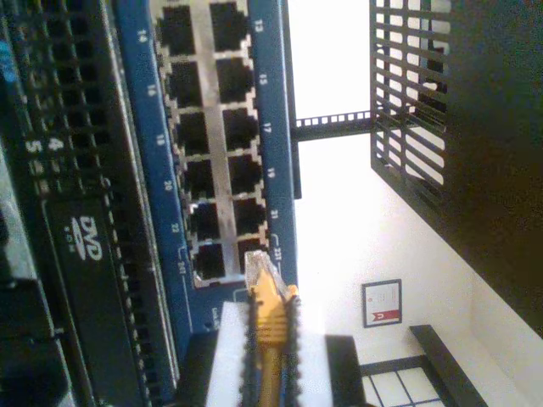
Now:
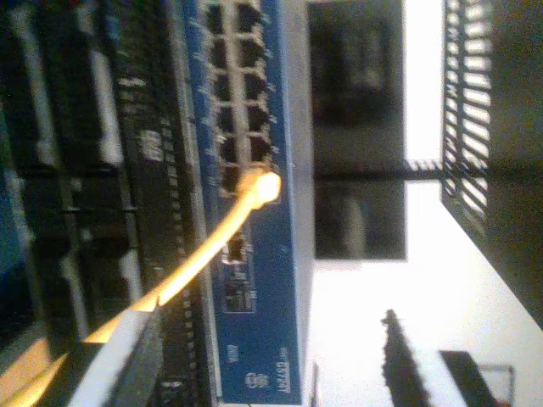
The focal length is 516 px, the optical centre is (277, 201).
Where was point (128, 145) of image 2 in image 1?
[51, 242]
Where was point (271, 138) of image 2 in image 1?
[265, 198]
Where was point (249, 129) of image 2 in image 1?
[235, 189]
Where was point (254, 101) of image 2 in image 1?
[242, 150]
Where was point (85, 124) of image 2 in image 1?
out of view
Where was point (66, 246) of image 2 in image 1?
out of view
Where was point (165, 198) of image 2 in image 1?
[116, 310]
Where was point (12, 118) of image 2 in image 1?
out of view
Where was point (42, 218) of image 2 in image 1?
out of view
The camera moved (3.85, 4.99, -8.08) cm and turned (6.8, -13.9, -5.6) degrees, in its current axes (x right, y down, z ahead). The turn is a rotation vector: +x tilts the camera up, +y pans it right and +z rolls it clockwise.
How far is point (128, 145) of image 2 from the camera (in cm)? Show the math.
In image 1: (51, 242)
Lens distortion: small
Without the rotation = (51, 242) rotated by (-6.8, 13.9, 5.6) degrees = (181, 284)
Parallax in y = 284 - 145 = 139 px
Pixels from centre = 284 - 201 = 83 px
Depth = (focal length * move down - pixels from centre * move ahead) / parallax = (516 * 4.99 - 83 * (-8.08)) / 139 = (2574.84 - (-670.64)) / 139 = 3245.48 / 139 = 23.3 cm
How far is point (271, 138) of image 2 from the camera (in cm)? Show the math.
In image 1: (265, 198)
Lens distortion: small
Without the rotation = (265, 198) rotated by (-6.8, 13.9, 5.6) degrees = (390, 265)
Parallax in y = 265 - 138 = 127 px
Pixels from centre = 265 - 201 = 64 px
Depth = (focal length * move down - pixels from centre * move ahead) / parallax = (516 * 4.99 - 64 * (-8.08)) / 127 = (2574.84 - (-517.12)) / 127 = 3091.96 / 127 = 24.3 cm
